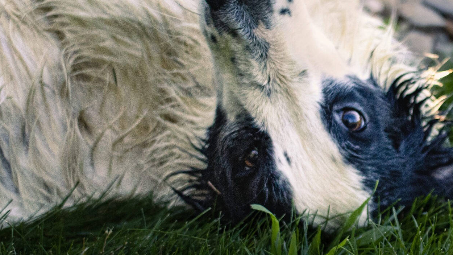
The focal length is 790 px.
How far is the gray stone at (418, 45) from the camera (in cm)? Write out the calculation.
Edge pixels: (402, 41), (434, 41)
True size: about 15.6 cm
Size in pixels = 434 - 402 = 32 px
Depth = focal length * true size / size in pixels = 790 * 15.6 / 32 = 385.1 cm
